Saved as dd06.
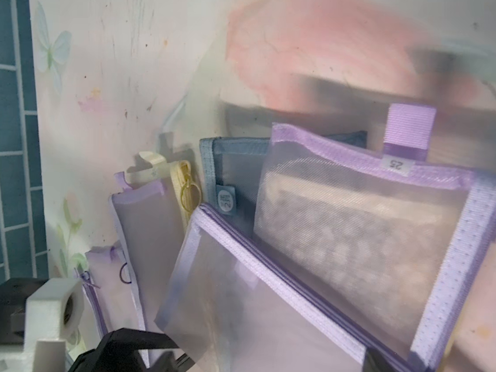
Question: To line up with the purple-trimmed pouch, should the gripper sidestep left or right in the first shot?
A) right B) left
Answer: A

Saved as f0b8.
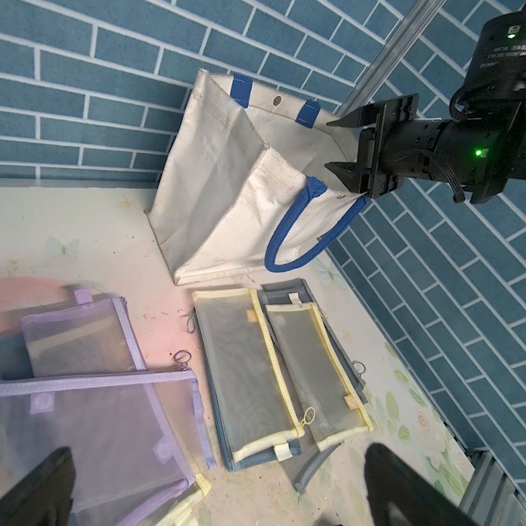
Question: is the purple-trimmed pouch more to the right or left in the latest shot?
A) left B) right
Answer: A

